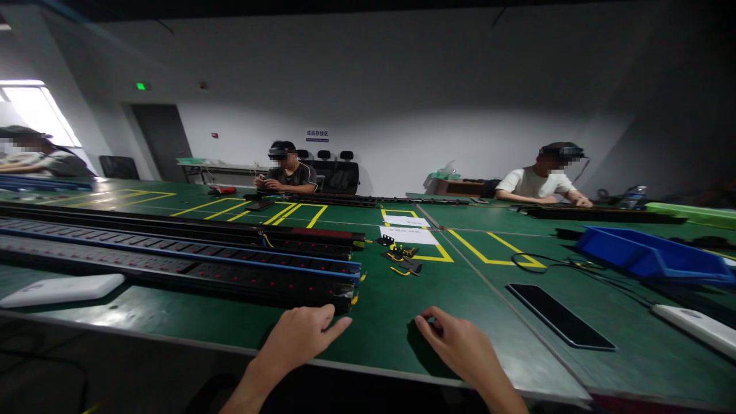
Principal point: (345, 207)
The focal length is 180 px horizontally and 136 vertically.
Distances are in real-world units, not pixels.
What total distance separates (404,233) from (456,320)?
1.510 ft

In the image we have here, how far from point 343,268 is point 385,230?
37.3 centimetres

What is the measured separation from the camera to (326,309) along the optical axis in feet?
1.045

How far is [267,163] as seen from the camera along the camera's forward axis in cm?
326.0

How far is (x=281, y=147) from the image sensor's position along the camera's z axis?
1.369 metres

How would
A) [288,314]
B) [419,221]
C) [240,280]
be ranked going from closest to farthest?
[288,314]
[240,280]
[419,221]

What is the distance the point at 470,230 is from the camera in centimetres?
84.7

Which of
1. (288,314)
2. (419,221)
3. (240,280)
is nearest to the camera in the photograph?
(288,314)

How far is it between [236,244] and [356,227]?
0.446 m

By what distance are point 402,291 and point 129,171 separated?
2.674 metres

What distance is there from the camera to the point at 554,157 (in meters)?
1.455

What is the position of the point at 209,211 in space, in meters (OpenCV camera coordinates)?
(-0.687, 0.028, 0.910)

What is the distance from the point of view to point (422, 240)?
2.275 ft

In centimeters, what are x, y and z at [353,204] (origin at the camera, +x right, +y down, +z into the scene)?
(4.7, -2.2, 108.4)

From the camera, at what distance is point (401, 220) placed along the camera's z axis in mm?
902

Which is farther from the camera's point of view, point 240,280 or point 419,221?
point 419,221

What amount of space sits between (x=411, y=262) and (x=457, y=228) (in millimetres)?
455

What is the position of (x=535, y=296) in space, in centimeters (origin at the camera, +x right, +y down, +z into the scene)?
(45.9, 28.7, 43.2)

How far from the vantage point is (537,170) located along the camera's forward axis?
1.520m

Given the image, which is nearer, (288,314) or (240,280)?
(288,314)

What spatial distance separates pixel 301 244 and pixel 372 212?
0.539 metres

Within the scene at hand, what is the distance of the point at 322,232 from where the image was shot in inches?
24.72
